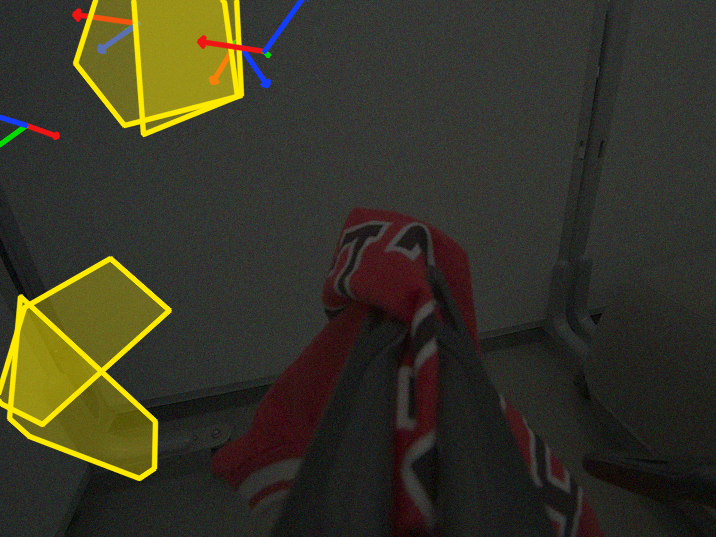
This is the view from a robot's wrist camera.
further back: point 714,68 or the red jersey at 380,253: point 714,68
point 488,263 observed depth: 74 cm
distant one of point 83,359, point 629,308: point 83,359
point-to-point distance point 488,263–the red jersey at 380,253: 70 cm
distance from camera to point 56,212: 57 cm
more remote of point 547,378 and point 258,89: point 547,378
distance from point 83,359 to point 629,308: 90 cm
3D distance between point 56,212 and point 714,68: 124 cm
